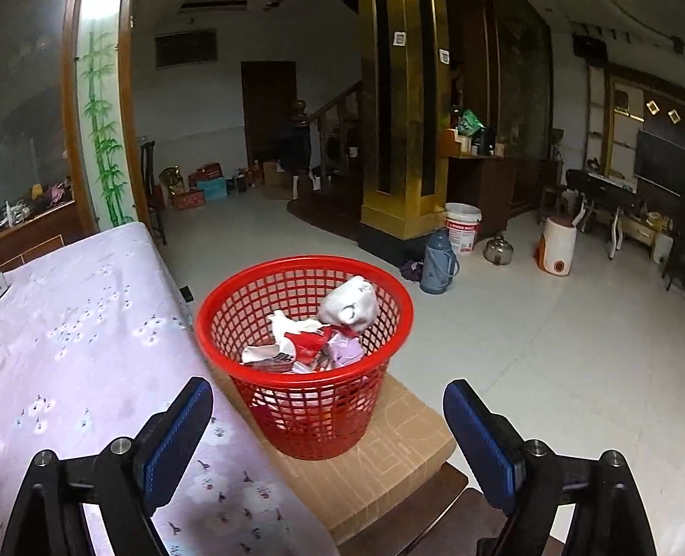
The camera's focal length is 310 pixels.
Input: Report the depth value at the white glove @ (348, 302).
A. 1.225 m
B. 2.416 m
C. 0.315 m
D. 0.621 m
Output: C
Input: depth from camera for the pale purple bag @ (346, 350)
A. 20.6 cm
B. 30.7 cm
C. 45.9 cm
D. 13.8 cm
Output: B
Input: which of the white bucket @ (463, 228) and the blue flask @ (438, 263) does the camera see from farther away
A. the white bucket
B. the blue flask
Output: A
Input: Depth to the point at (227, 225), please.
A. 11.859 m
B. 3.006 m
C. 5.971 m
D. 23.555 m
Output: B
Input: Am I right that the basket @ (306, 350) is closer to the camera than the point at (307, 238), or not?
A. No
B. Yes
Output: B
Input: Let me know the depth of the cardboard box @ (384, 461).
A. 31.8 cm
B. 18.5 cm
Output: A
